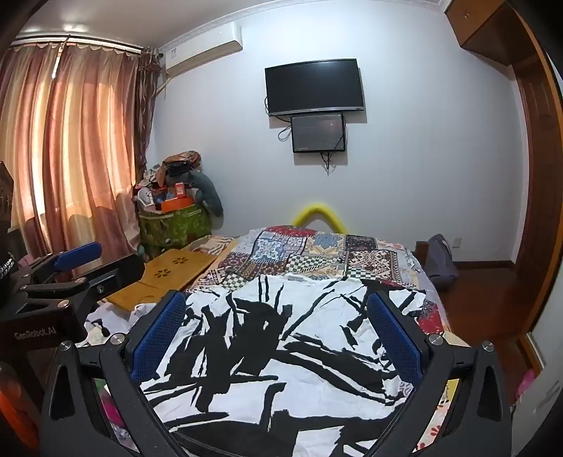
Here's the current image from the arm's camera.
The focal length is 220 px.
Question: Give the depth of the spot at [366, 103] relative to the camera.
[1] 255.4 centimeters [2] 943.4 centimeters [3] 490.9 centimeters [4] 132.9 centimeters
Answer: [4]

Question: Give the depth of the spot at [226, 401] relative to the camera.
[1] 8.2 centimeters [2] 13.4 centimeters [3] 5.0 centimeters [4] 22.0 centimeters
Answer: [4]

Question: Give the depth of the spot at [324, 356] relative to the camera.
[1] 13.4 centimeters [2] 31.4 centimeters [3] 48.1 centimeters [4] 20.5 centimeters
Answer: [2]

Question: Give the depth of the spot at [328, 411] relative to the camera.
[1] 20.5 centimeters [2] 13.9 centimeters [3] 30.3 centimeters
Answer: [1]

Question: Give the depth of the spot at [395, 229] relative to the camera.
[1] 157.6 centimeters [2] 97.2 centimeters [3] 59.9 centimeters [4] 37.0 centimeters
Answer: [1]

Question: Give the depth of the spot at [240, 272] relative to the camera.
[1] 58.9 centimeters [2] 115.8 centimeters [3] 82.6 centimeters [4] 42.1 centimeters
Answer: [3]

